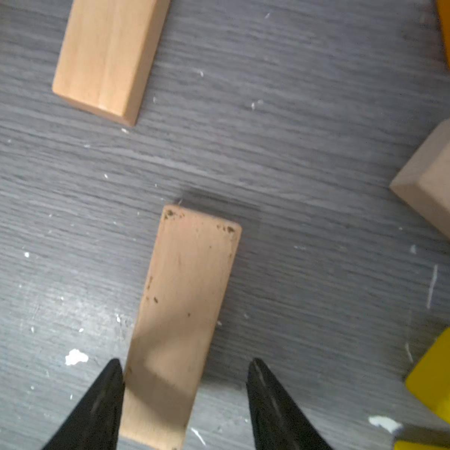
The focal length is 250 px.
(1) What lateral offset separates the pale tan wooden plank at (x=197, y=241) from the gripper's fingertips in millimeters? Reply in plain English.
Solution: 1 millimeter right, approximately.
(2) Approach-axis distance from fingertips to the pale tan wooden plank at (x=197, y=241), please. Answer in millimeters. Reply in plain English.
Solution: Roughly 11 millimeters ahead of the tips.
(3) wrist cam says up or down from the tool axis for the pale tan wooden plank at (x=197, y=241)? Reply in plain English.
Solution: That's a move up.
